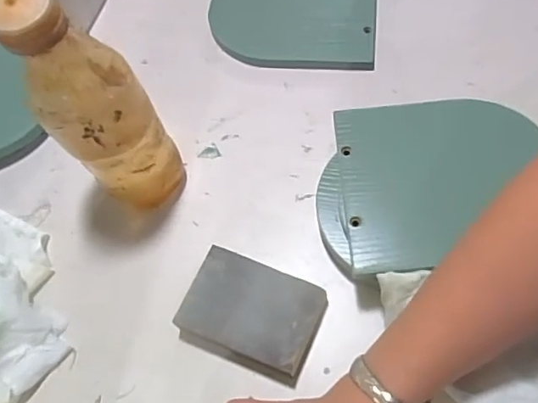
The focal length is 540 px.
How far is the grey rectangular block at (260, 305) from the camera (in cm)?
41.3
